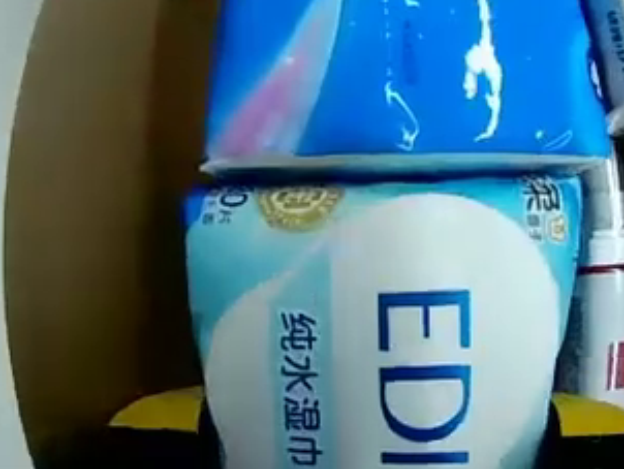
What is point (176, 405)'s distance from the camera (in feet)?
0.304

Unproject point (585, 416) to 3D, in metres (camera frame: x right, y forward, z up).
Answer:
(0.059, 0.077, -0.042)

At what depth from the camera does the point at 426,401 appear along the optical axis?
0.248 ft

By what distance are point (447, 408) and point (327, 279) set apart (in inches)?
1.32

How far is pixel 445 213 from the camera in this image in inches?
3.07

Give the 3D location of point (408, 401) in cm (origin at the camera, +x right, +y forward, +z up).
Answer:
(1.7, 7.6, -3.2)

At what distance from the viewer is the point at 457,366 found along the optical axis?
0.248 feet

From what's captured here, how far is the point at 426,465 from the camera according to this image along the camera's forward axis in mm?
75

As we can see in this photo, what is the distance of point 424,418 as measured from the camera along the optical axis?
0.075 m

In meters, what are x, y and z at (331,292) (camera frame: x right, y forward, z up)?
(0.004, 0.080, -0.011)

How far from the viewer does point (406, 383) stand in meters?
0.077

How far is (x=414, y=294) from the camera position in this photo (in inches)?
3.07

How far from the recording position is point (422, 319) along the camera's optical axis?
77 mm
